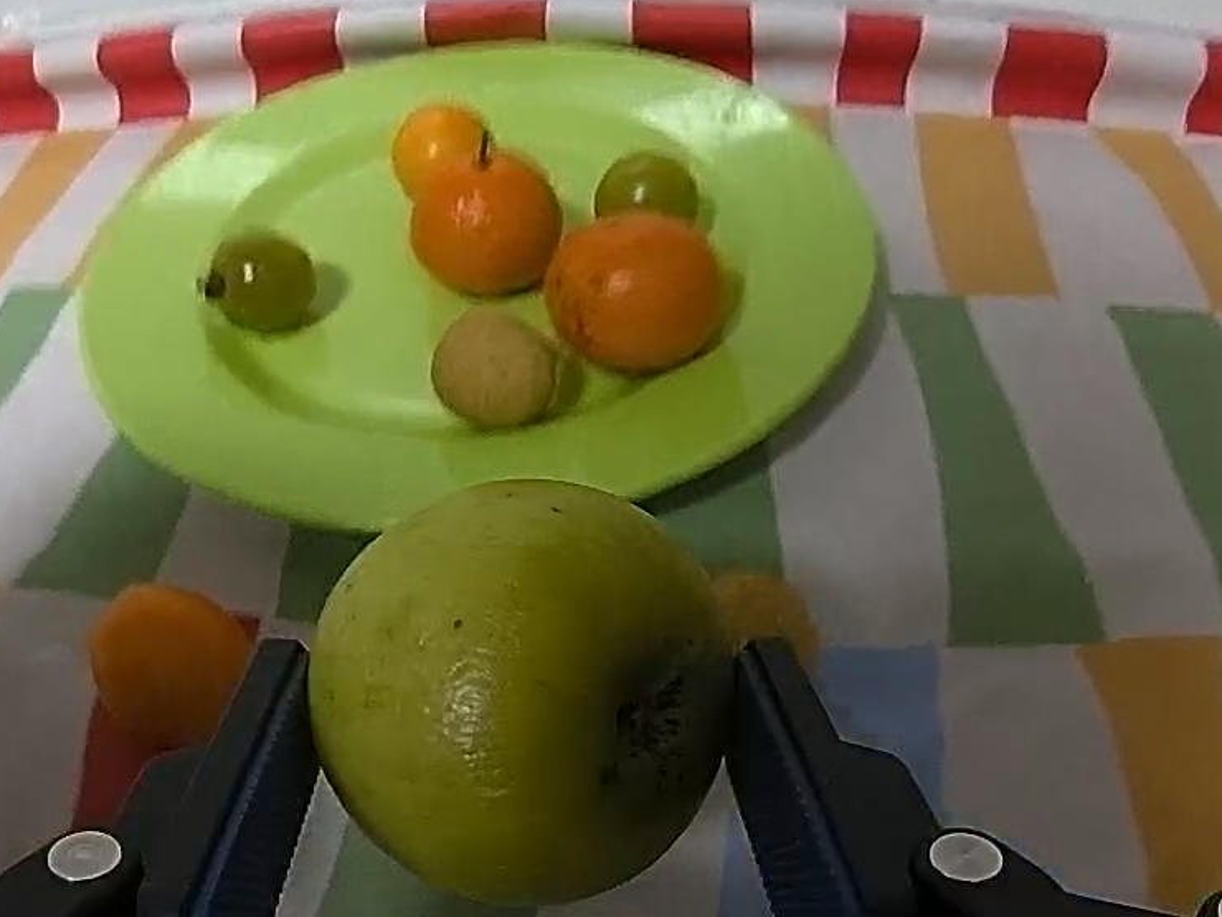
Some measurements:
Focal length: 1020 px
Q: If only the right half of the picture were blacked out, would the striped cloth at (x=1171, y=441) be mostly blacked out too?
A: Yes
Q: Moving sideways at a steady speed, the striped cloth at (x=1171, y=441) would exit the picture quickest by heading which way, right or left?
A: Right
